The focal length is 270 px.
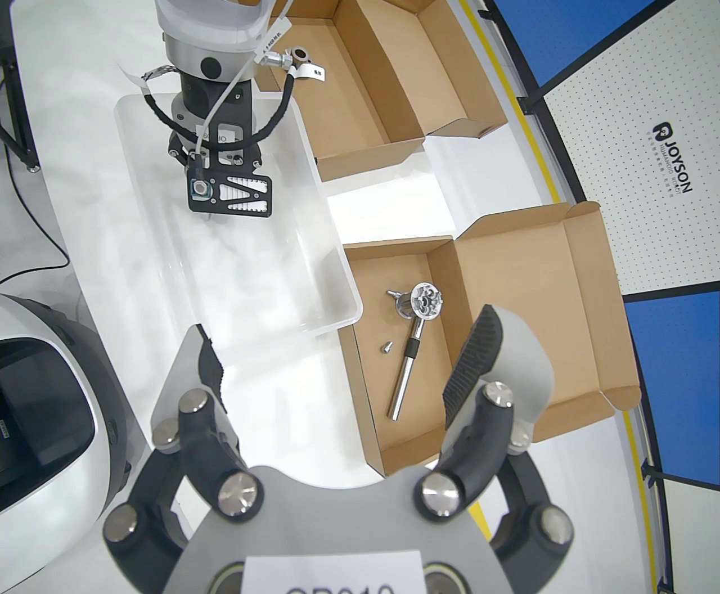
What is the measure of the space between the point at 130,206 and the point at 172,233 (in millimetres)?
61

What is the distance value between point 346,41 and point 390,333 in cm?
55.8

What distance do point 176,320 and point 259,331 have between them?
121 mm

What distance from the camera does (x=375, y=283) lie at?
0.451m

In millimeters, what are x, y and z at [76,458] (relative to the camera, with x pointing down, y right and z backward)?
(317, -526, -472)

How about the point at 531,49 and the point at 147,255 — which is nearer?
the point at 147,255

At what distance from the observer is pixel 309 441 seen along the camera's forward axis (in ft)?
1.249

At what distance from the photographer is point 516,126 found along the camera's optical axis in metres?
1.457

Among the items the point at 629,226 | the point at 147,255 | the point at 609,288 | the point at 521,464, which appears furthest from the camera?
the point at 629,226

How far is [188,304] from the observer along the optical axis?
34.4 centimetres

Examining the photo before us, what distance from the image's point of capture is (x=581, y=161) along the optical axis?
133.8cm

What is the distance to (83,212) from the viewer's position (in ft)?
1.025

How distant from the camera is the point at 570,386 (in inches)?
17.33

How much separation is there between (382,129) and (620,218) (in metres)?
1.592

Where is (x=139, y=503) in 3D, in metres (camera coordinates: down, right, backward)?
(0.053, -0.053, -0.064)

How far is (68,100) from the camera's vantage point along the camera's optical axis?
31.6cm

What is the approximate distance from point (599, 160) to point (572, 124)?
0.234 meters

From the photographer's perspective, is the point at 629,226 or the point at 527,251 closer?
the point at 527,251

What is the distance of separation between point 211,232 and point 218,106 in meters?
0.203

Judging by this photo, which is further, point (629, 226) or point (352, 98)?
point (629, 226)

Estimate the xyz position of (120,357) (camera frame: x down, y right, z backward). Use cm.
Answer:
(7.7, -27.3, -31.0)

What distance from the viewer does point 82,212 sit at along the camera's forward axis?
1.025 feet

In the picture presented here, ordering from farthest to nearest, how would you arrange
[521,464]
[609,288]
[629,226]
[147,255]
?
[629,226]
[609,288]
[147,255]
[521,464]
